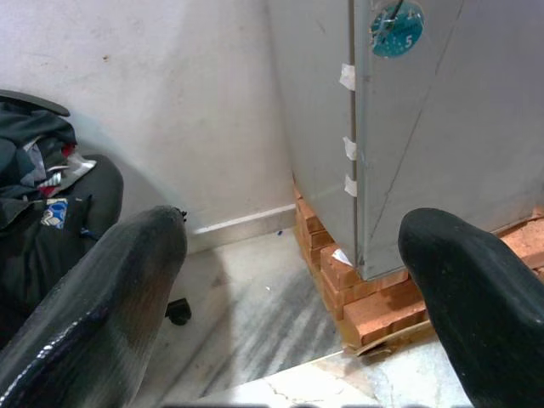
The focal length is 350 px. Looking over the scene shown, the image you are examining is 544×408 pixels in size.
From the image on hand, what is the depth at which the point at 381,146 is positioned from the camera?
546 mm

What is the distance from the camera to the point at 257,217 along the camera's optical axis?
119.2 centimetres

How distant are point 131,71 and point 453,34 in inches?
28.25

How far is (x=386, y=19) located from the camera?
17.19 inches

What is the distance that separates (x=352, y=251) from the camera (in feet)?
2.47

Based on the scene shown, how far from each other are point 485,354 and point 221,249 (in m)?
1.17

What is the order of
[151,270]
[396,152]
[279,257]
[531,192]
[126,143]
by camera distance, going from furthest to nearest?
[279,257]
[126,143]
[531,192]
[396,152]
[151,270]

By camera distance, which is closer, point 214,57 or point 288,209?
point 214,57

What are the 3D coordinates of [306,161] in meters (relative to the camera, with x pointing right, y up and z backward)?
(0.082, 0.106, -0.883)

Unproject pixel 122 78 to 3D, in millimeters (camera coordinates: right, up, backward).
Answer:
(-375, 309, -863)

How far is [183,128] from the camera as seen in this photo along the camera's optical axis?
965mm

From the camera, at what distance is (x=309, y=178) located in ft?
2.94

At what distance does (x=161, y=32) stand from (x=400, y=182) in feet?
2.14

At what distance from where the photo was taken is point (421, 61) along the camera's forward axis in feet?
1.58

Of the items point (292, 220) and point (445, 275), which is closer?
point (445, 275)

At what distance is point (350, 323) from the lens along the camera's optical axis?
0.86 m

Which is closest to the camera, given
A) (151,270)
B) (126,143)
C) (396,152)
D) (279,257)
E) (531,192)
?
(151,270)

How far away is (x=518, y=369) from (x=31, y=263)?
2.046 ft

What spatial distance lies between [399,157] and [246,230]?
732 millimetres

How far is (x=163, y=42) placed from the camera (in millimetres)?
840

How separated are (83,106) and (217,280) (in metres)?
0.61

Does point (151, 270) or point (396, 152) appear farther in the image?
point (396, 152)

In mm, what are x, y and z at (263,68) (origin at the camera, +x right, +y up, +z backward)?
(-26, 358, -924)
